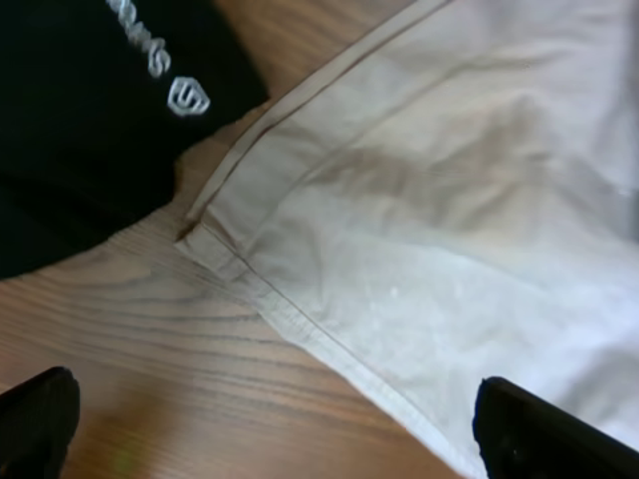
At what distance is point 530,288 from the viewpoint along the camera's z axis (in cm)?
25.1

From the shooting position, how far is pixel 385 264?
9.51 inches

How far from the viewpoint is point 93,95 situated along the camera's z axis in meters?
0.18

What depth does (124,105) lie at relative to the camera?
7.30 inches

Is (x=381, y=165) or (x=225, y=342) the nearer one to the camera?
(x=381, y=165)

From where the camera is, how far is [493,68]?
208 millimetres

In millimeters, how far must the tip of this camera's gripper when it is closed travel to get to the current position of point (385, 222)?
152

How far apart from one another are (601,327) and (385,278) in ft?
0.42

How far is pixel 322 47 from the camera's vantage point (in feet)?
0.66

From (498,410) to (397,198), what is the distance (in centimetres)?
14.9

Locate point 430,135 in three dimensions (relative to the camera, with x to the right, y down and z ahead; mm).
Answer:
(54, -51, 218)

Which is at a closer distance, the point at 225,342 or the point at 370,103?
the point at 370,103

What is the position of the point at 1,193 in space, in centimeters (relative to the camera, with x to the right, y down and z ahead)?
(-16.2, -2.3, 20.5)

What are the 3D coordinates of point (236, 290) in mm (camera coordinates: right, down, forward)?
(-48, 29, 244)

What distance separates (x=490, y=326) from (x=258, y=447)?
16.8cm

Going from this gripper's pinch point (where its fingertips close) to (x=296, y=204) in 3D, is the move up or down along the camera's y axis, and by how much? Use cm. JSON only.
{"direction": "up", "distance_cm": 5.3}

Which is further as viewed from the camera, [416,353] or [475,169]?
[416,353]

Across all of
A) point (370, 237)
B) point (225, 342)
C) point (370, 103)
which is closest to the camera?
point (370, 103)

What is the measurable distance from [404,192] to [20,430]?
19.3 centimetres

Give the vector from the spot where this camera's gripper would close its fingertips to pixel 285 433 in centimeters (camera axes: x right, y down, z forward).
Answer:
(-1.3, 9.4, 18.8)

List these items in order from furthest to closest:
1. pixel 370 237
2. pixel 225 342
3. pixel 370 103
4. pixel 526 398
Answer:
pixel 225 342, pixel 370 237, pixel 370 103, pixel 526 398

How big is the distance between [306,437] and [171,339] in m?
0.11

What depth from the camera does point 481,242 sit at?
0.24m

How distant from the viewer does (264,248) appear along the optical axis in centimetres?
23.5

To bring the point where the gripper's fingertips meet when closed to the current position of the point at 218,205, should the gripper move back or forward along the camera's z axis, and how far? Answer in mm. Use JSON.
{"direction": "forward", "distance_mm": 131}

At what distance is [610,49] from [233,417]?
28.4 centimetres

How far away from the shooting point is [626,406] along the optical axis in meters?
0.28
